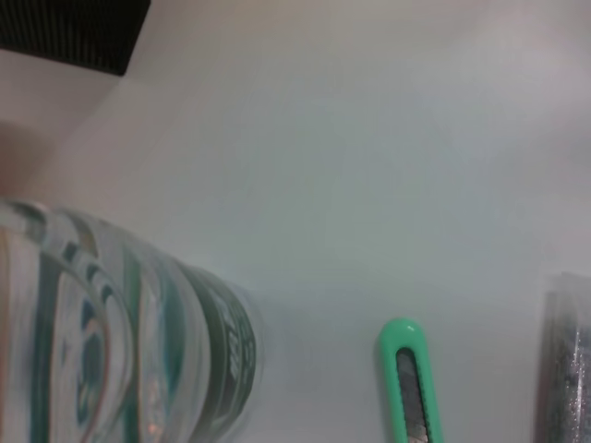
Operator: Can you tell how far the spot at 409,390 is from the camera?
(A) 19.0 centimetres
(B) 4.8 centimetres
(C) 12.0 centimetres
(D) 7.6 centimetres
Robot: A
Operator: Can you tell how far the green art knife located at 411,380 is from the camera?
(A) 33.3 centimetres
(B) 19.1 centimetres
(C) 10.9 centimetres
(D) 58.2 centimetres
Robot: B
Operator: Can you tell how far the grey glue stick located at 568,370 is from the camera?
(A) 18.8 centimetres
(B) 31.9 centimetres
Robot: A
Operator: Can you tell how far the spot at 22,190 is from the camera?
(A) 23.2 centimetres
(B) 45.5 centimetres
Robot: A
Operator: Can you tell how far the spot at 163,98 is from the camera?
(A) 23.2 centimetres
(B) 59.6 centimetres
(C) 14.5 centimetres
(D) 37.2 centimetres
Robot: A
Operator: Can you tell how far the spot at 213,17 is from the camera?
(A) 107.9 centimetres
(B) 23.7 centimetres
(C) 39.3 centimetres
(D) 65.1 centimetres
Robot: B
